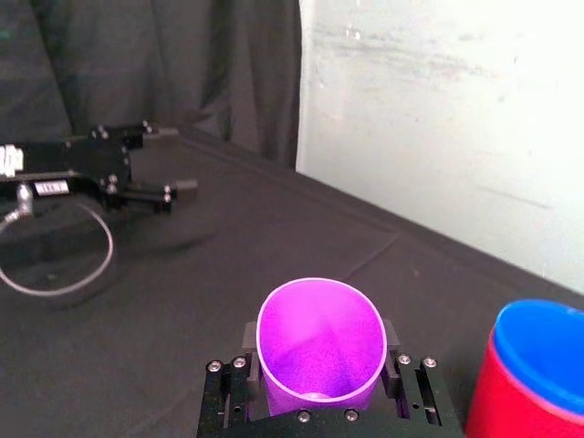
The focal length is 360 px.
the depth at pixel (x=31, y=350)?

265 millimetres

the depth at pixel (x=383, y=33)?

681 millimetres

the depth at the purple cup at (x=319, y=338)?

193 millimetres

the depth at pixel (x=344, y=45)?

746 millimetres

the depth at pixel (x=411, y=213)?

779 millimetres

